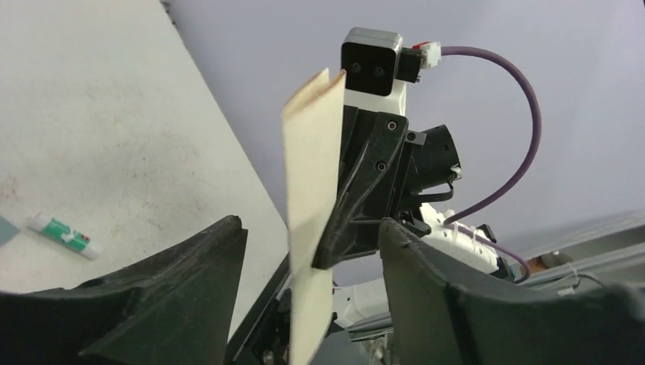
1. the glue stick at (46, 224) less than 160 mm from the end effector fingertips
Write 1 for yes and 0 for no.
0
